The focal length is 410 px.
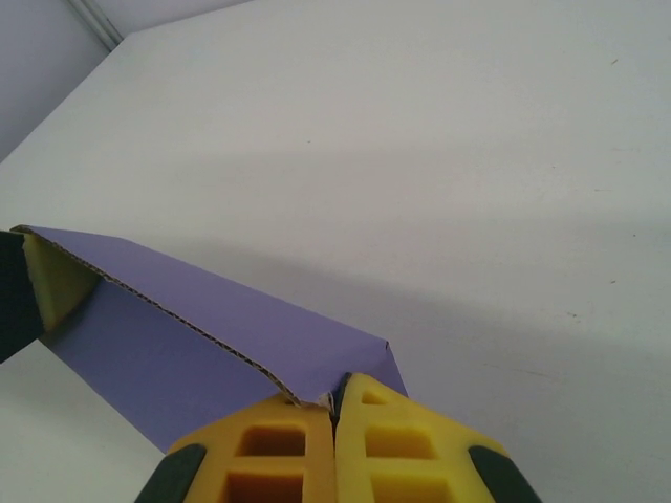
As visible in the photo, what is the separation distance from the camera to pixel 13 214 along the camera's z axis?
1.580 ft

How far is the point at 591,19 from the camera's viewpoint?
1.031ft

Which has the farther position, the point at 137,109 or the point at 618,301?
the point at 137,109

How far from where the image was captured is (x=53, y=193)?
0.473m

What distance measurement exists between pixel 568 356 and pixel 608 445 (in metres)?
0.038

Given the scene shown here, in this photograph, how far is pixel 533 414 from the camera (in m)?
0.176

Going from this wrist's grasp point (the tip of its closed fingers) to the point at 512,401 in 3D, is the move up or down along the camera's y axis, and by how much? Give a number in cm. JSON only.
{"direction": "down", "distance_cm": 3.2}

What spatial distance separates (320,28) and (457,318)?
400mm

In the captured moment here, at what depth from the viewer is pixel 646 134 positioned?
9.34 inches

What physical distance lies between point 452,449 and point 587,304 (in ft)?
0.545

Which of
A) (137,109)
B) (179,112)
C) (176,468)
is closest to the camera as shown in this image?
(176,468)

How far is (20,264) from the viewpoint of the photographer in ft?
0.496

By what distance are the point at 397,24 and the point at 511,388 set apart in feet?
1.226

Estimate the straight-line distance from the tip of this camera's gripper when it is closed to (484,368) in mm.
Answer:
123

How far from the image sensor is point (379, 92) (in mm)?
357

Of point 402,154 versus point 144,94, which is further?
point 144,94

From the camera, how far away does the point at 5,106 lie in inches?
25.12

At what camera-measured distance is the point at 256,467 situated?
0.059 m

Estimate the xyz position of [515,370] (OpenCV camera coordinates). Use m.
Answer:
(0.082, 0.056, 0.189)

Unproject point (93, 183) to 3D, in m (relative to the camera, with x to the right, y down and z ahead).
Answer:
(-0.271, -0.074, 0.451)

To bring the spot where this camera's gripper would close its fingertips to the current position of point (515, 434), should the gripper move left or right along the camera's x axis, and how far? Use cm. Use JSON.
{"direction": "right", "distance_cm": 7.5}

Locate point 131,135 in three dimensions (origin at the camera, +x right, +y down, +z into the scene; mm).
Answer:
(-248, -138, 488)

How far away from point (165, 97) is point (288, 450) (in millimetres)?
544

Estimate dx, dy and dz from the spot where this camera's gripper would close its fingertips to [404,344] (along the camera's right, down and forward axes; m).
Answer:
(0.034, 0.014, 0.122)

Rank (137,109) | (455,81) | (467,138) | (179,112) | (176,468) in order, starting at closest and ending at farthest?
1. (176,468)
2. (467,138)
3. (455,81)
4. (179,112)
5. (137,109)

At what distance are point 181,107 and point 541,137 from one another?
1.301 ft

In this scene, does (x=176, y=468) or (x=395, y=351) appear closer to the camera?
(x=176, y=468)
